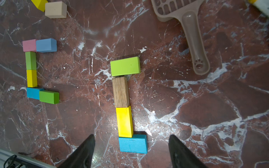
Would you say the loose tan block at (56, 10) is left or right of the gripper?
left
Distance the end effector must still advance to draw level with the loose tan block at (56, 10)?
about 22.4 centimeters
